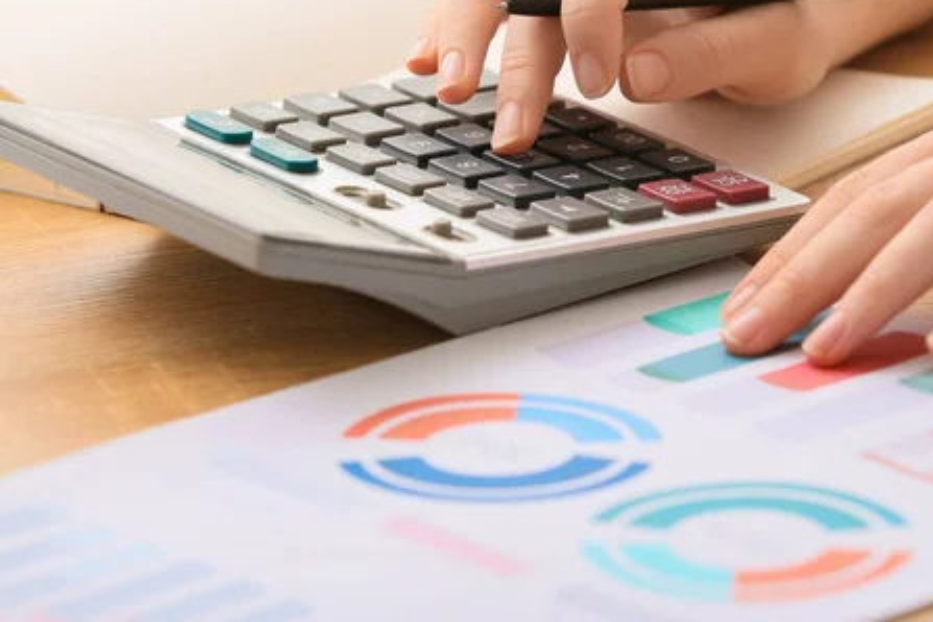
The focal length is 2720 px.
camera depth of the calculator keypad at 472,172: 0.771 m.
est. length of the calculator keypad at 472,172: 0.169 m.
